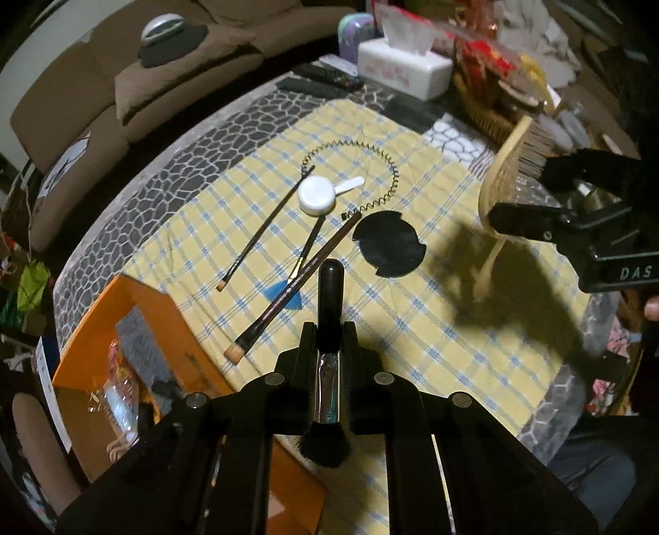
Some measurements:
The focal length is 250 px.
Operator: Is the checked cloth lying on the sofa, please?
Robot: No, the checked cloth is spread over the table.
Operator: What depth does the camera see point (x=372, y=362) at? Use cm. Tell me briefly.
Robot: From the viewpoint of this photo, point (x=372, y=362) is 9.1 centimetres away.
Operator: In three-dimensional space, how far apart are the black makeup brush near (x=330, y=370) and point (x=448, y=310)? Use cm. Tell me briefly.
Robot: Going straight from the black makeup brush near (x=330, y=370) to point (x=448, y=310) covers 18.3 centimetres.
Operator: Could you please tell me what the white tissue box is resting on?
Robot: The tissue box is on the table with the grey stone-like pattern.
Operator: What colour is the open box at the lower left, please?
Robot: Orange
